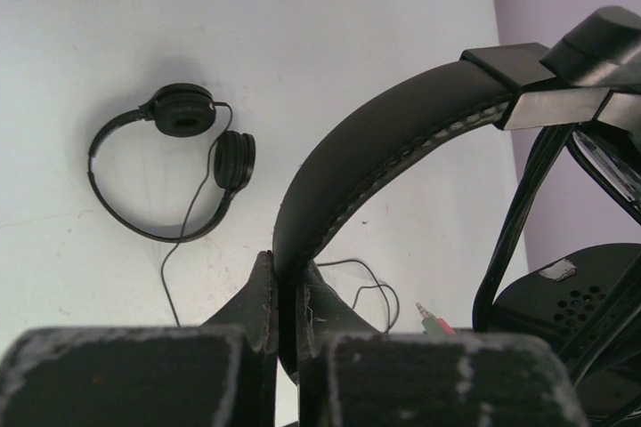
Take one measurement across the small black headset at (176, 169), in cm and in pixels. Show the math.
True size ≈ 15.7 cm
Opposite edges: (132, 110), (217, 224)
Size in pixels = √((217 - 132)² + (224 - 110)²) = 142 px
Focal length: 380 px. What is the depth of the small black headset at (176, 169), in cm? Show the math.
Distance from the camera = focal length × true size / size in pixels = 380 × 15.7 / 142 = 42.0 cm
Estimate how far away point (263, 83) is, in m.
0.52
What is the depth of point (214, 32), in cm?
49.0
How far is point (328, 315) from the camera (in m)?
0.09
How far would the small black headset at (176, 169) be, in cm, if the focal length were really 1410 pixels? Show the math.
Distance from the camera = focal length × true size / size in pixels = 1410 × 15.7 / 142 = 155.9 cm
